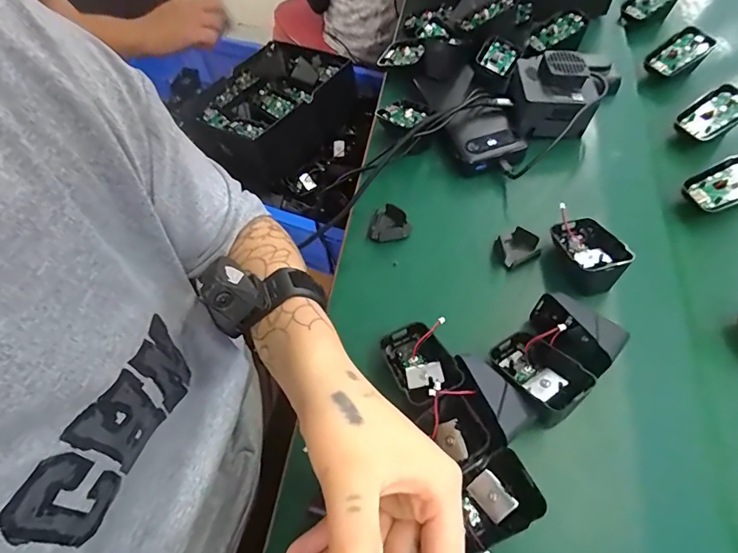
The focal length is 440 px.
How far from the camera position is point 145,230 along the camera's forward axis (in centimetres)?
27.8

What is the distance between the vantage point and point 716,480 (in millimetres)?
324

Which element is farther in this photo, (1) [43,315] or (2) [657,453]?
(2) [657,453]

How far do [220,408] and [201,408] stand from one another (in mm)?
20

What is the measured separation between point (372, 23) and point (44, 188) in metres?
0.908

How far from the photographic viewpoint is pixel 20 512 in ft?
0.663

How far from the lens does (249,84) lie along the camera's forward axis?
760 mm

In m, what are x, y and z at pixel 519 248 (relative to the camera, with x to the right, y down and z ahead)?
(0.142, -0.027, 0.412)

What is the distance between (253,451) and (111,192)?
0.262 metres

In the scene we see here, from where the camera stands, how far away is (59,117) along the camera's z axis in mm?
209

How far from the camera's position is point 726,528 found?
0.314 meters

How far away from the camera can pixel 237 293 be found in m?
0.270

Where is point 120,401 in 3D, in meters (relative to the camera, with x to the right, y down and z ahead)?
(-0.140, 0.070, 0.247)

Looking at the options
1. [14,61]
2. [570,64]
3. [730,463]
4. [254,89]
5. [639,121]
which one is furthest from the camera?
[254,89]

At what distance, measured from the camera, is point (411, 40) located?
1.772 feet

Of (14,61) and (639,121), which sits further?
(639,121)

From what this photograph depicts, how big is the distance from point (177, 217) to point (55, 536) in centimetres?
19.2

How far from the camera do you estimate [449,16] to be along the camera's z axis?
549mm

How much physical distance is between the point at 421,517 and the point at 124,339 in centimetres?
18.5

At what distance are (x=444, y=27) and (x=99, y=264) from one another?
493mm

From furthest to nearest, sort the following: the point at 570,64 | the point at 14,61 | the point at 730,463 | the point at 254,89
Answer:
the point at 254,89, the point at 570,64, the point at 730,463, the point at 14,61

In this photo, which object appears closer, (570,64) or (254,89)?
(570,64)

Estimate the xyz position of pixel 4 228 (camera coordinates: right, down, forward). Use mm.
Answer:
(-152, -20, 183)
